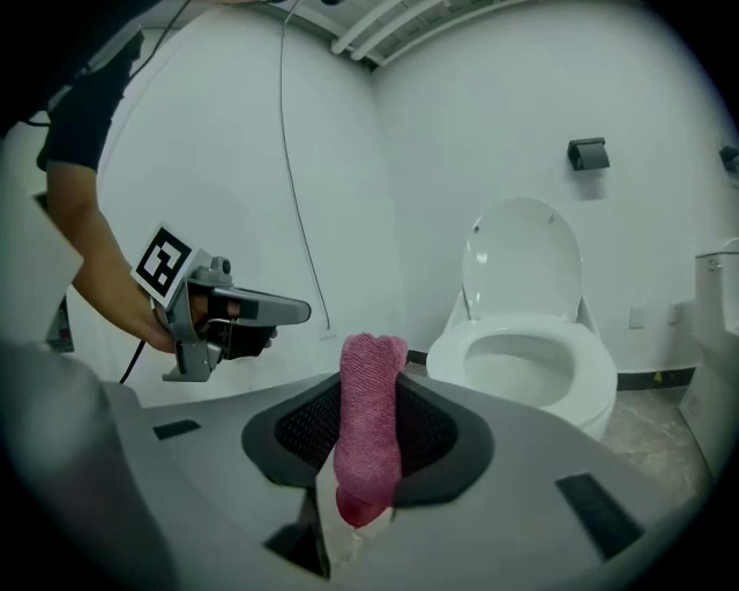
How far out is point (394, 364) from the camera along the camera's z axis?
95mm

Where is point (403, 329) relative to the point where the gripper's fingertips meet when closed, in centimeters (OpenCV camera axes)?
(22.9, 18.8, 103.0)

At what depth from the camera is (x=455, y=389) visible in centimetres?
7.9

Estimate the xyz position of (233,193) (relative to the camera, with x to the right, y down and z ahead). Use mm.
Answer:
(-495, -363, 490)

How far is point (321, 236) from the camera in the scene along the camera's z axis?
742 millimetres

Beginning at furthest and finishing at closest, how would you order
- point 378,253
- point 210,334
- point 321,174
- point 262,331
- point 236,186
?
point 378,253
point 321,174
point 236,186
point 262,331
point 210,334

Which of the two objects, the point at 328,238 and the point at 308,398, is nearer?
the point at 308,398

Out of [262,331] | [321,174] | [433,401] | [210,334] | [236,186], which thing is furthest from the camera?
[321,174]

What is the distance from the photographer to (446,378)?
24.6cm

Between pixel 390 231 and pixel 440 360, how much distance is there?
36.63 inches

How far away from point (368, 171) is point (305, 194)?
50.3cm

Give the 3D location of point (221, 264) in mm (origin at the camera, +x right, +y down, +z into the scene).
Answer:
(-180, -34, 173)

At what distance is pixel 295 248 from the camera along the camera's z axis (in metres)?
0.661

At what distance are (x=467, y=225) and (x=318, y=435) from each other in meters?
1.004

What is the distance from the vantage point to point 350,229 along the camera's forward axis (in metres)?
0.853

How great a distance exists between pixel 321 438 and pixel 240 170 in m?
0.833

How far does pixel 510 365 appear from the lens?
1.206 ft

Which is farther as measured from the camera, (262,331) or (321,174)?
(321,174)

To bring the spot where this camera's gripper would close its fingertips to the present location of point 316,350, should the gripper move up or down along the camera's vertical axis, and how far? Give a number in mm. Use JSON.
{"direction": "down", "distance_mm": 191}

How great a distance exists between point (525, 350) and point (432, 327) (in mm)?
669

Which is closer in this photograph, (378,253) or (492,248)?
(492,248)

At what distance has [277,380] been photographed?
1.929ft

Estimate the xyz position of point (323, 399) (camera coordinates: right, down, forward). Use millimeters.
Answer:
(-23, 54, 79)

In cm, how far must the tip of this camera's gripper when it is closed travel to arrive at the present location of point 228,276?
19.9

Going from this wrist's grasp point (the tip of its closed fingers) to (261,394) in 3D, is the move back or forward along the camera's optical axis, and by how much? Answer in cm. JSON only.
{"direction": "back", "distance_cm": 3.6}

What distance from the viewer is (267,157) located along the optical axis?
0.560 m

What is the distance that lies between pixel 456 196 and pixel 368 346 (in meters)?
1.024
